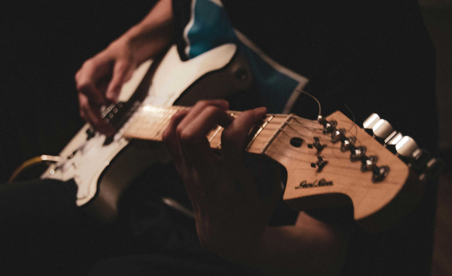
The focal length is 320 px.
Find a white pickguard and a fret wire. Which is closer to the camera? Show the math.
White pickguard: pixel (157, 95), depth ≈ 46.1 cm
Fret wire: pixel (258, 132), depth ≈ 28.0 cm
Comparison: 28.0 < 46.1
Closer: fret wire
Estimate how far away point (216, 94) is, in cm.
43.0
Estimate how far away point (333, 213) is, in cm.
32.9
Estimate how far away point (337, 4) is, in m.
0.332
